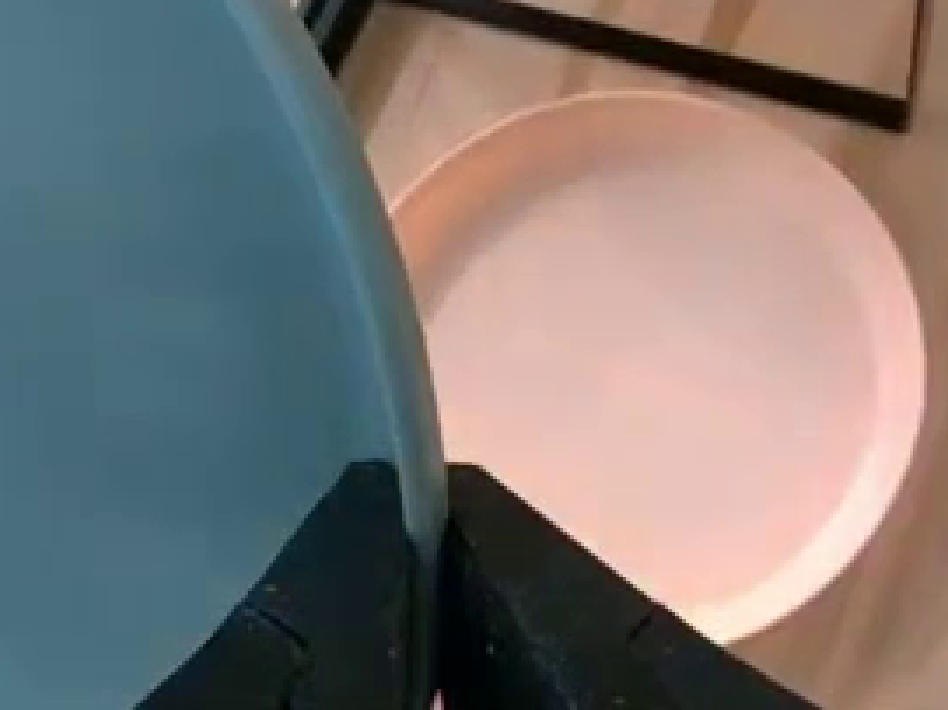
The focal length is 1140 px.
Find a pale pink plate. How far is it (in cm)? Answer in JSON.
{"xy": [655, 260], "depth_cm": 38.5}
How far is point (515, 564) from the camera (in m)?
0.08
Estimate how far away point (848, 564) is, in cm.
33.9
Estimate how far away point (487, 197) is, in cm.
40.9
